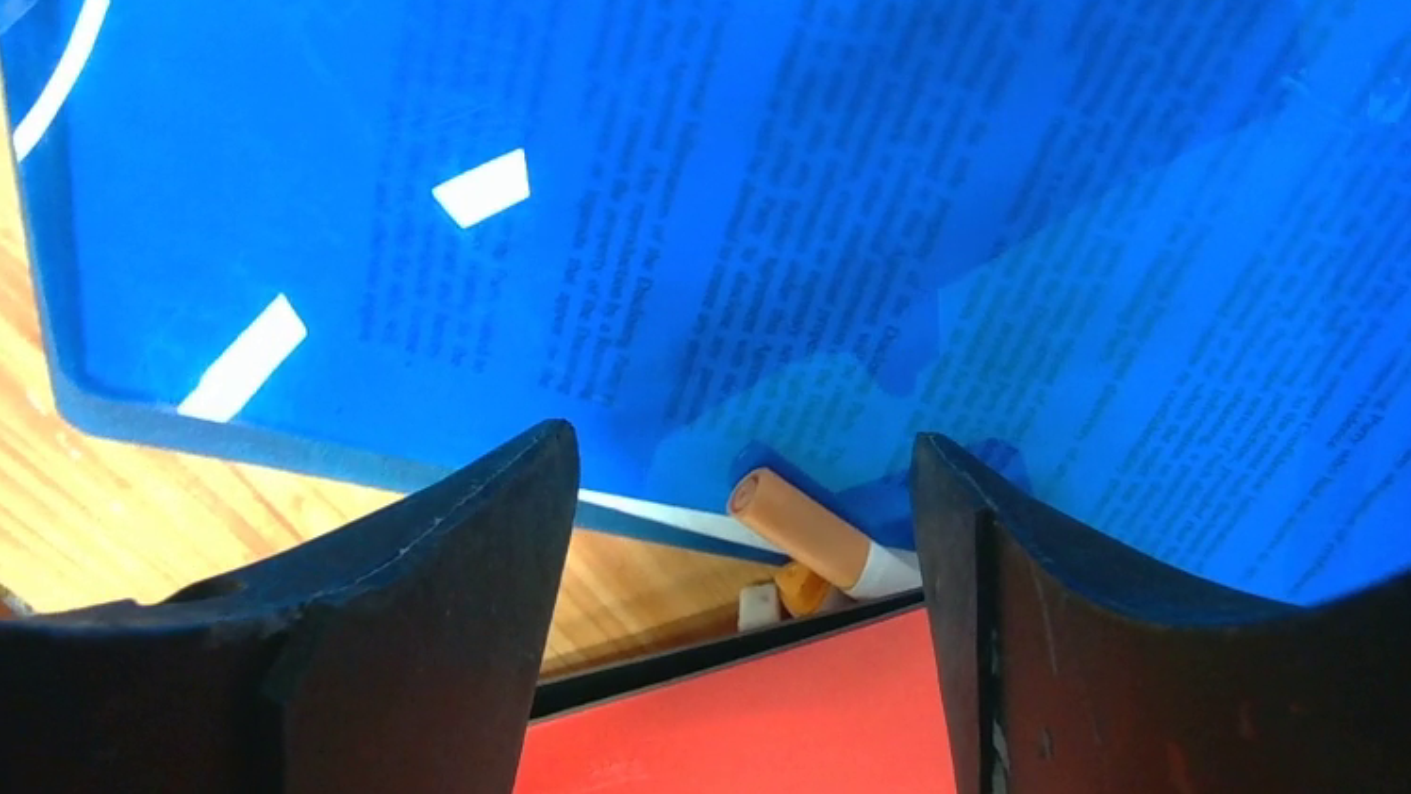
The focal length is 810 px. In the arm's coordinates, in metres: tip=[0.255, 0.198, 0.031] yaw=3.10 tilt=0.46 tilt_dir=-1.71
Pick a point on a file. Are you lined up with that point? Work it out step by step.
File: pixel (830, 144)
Where the gripper would land: (740, 402)
Gap right in the image: about 0.017 m
Gap up in the image: about 0.052 m
Image right, in the arm's axes = (cos(yaw), sin(yaw)) = (cos(3.10), sin(3.10)) = (-0.999, 0.042)
Image up, in the arm's axes = (-sin(yaw), cos(yaw)) = (-0.042, -0.999)
Move = gap right * image right + gap up * image up = 0.017 * (-0.999, 0.042) + 0.052 * (-0.042, -0.999) = (-0.019, -0.051) m
Goal = tip + move = (0.255, 0.198) + (-0.019, -0.051) = (0.236, 0.147) m
Distance to move = sqrt((-0.019)^2 + (-0.051)^2) = 0.054 m
Lined up (within 0.02 m)? 0.054 >= 0.02, so no
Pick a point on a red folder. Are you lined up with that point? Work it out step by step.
Red folder: pixel (738, 717)
Where the gripper would land: (740, 402)
Gap right in the image: about -0.002 m
Gap up in the image: about -0.065 m
Image right, in the arm's axes = (cos(yaw), sin(yaw)) = (cos(3.10), sin(3.10)) = (-0.999, 0.042)
Image up, in the arm's axes = (-sin(yaw), cos(yaw)) = (-0.042, -0.999)
Move = gap right * image right + gap up * image up = -0.002 * (-0.999, 0.042) + (-0.065) * (-0.042, -0.999) = (0.005, 0.065) m
Goal = tip + move = (0.255, 0.198) + (0.005, 0.065) = (0.260, 0.263) m
Distance to move = sqrt(0.005^2 + 0.065^2) = 0.065 m
Lined up (within 0.02 m)? 0.065 >= 0.02, so no
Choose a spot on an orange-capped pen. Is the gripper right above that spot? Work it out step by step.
Orange-capped pen: pixel (819, 532)
Where the gripper would land: (740, 402)
Gap right in the image: about 0.015 m
Gap up in the image: about -0.025 m
Image right, in the arm's axes = (cos(yaw), sin(yaw)) = (cos(3.10), sin(3.10)) = (-0.999, 0.042)
Image up, in the arm's axes = (-sin(yaw), cos(yaw)) = (-0.042, -0.999)
Move = gap right * image right + gap up * image up = 0.015 * (-0.999, 0.042) + (-0.025) * (-0.042, -0.999) = (-0.014, 0.026) m
Goal = tip + move = (0.255, 0.198) + (-0.014, 0.026) = (0.241, 0.224) m
Distance to move = sqrt((-0.014)^2 + 0.026^2) = 0.030 m
Lined up (within 0.02 m)? 0.030 >= 0.02, so no
